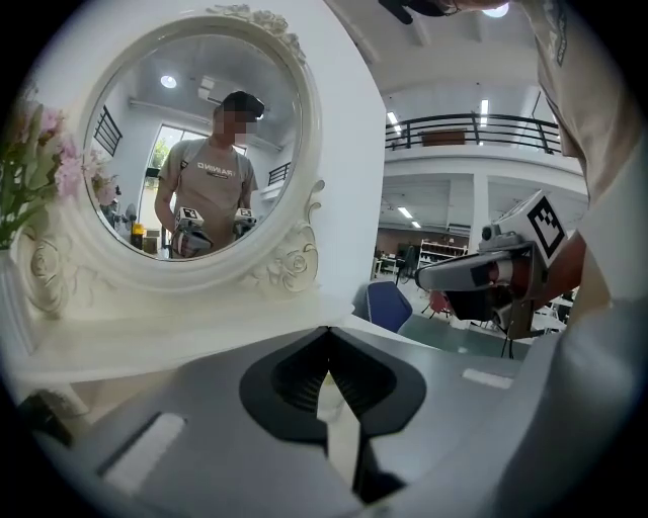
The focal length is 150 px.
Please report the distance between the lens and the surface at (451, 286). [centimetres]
about 13.1 centimetres

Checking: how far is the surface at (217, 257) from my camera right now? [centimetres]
about 24.1 centimetres

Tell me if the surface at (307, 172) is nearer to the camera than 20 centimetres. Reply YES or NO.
NO

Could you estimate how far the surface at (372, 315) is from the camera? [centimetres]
about 70.1 centimetres

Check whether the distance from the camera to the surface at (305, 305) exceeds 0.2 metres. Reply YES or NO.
YES

